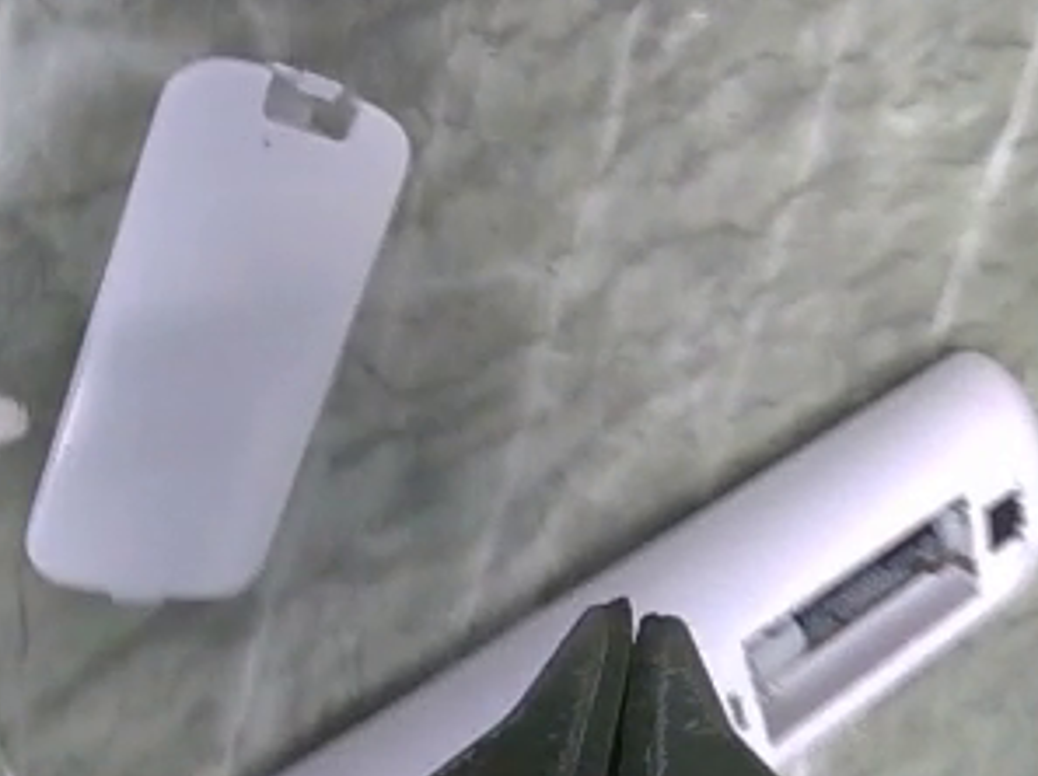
Width across the detached white cover plate located at 267,176, please. I need it in centimeters.
2.6

How long is it, the detached white cover plate located at 267,176? I need it in centimeters.
6.3

What depth does the camera see the detached white cover plate located at 267,176 at? I need it in centimeters.
14.1

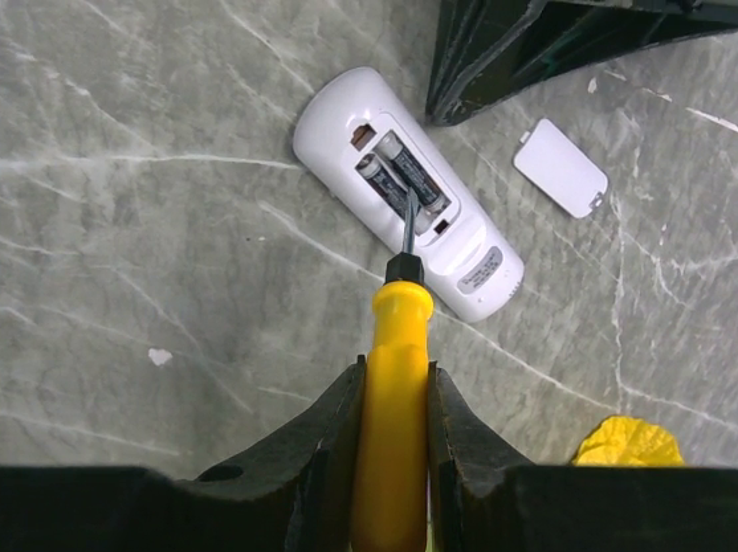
Width across the small white battery cover, please. I need it in centimeters.
2.8

What depth does the camera see the small white battery cover at? I need it in centimeters.
26.7

